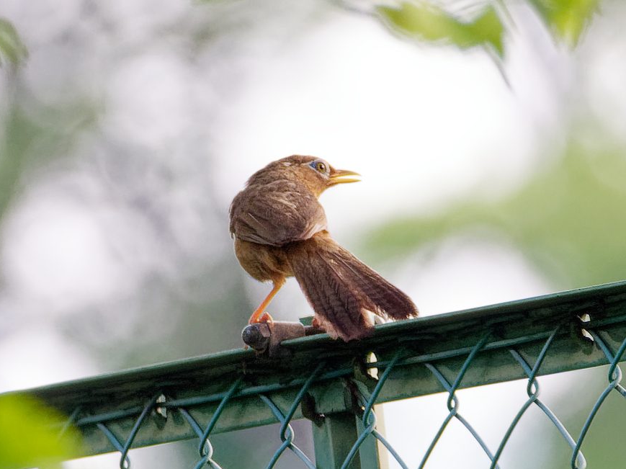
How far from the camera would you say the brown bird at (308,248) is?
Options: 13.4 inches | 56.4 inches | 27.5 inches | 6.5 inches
27.5 inches
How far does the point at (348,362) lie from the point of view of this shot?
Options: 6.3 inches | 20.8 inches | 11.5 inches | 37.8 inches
20.8 inches
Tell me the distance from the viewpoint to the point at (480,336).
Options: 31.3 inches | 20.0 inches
20.0 inches
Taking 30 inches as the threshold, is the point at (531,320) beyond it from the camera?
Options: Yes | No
No
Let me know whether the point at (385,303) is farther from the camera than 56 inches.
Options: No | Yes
No
